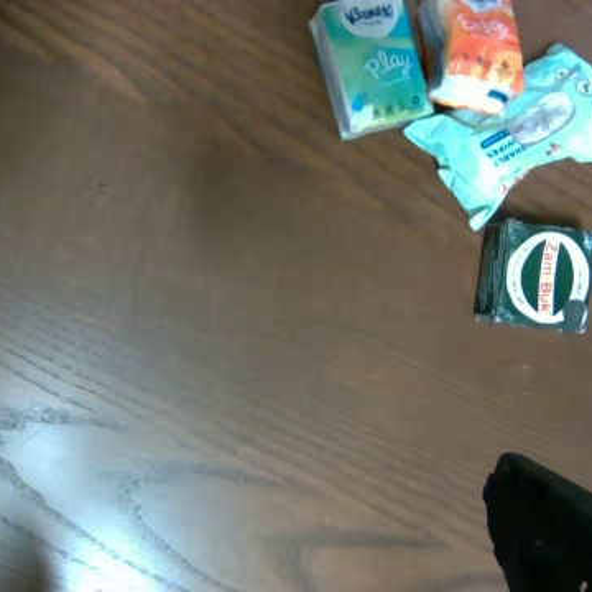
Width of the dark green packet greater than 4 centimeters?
yes
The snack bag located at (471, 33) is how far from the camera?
28.8 centimeters
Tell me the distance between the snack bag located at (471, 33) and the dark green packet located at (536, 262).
13.8 centimeters
